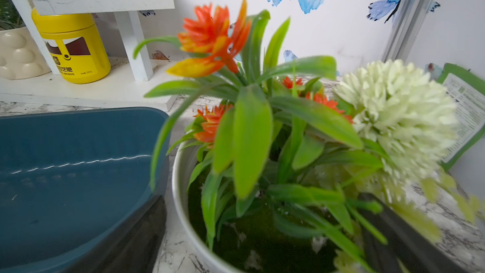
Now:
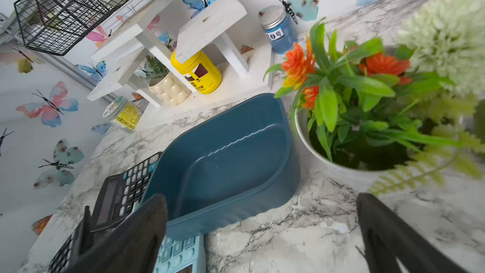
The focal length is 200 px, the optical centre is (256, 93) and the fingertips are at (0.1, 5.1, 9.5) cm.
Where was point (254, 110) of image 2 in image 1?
[127, 125]
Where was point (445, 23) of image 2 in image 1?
[396, 89]
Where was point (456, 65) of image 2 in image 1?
[404, 143]
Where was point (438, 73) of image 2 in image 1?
[382, 147]
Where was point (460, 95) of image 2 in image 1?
[396, 183]
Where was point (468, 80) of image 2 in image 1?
[411, 166]
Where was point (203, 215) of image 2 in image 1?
out of view
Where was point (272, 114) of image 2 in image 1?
[153, 140]
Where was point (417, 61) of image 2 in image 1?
[360, 125]
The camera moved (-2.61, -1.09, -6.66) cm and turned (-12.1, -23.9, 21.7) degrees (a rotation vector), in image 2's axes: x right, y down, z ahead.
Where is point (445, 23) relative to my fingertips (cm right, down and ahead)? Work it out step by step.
Same point in image 1: (396, 89)
Lens distortion: small
Without the rotation = (396, 89) rotated by (12.1, 23.9, -21.7) degrees = (574, -81)
Shift in x = 574 - 445 = 129 px
Pixels from centre = 574 - 256 = 318 px
Depth = (focal length · move right - pixels from centre · move ahead) / shift = (200 · (-2.61) - 318 · (-6.66)) / 129 = (-522 - (-2117.88)) / 129 = 1595.88 / 129 = 12.4 cm
Right of the camera ≈ 11.8 cm
Down from the camera ≈ -4.1 cm
Offset = (right, down, depth) - fingertips = (11.8, -4.1, 12.4) - (0.1, 5.1, 9.5) = (11.7, -9.2, 2.9) cm
Between the fingers? no
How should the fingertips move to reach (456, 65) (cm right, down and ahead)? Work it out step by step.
Same point in image 1: (404, 143)
Lens distortion: small
Without the rotation = (404, 143) rotated by (12.1, 23.9, -21.7) degrees = (613, 0)
Shift in x = 613 - 456 = 157 px
Pixels from centre = 613 - 256 = 357 px
Depth = (focal length · move right - pixels from centre · move ahead) / shift = (200 · (-2.61) - 357 · (-6.66)) / 157 = (-522 - (-2377.62)) / 157 = 1855.62 / 157 = 11.8 cm
Right of the camera = (x - centre x) · depth / focal length = (456 - 256) · 11.8 / 200 = 11.8 cm
Down from the camera = (y - centre y) · depth / focal length = (65 - 93) · 11.8 / 200 = -1.7 cm
Offset = (right, down, depth) - fingertips = (11.8, -1.7, 11.8) - (0.1, 5.1, 9.5) = (11.7, -6.8, 2.3) cm
Between the fingers? no
